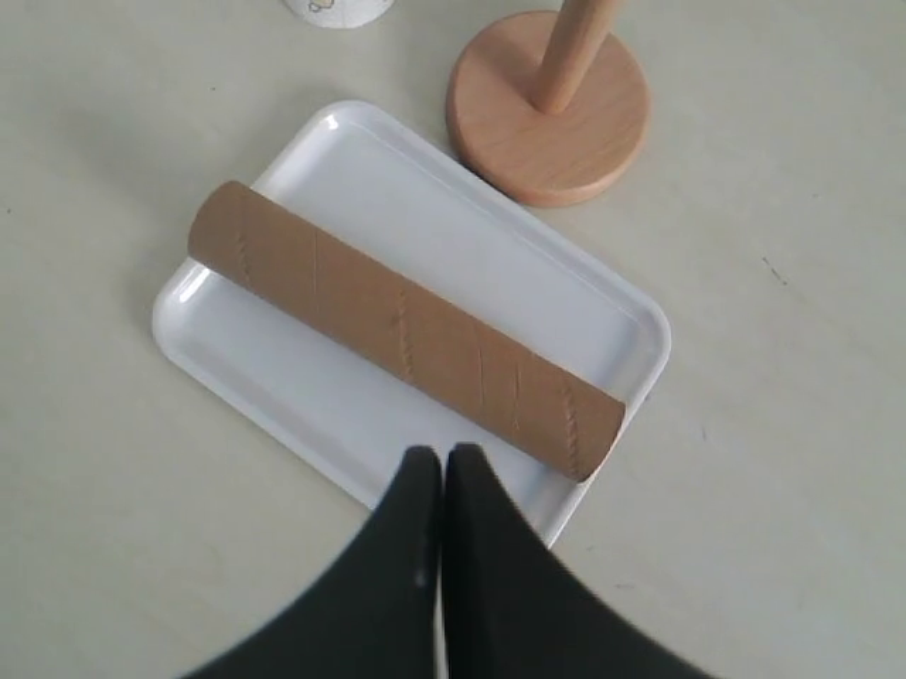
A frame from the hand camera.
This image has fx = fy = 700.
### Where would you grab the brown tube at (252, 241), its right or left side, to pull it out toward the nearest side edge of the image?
left

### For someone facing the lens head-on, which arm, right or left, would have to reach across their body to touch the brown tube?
left

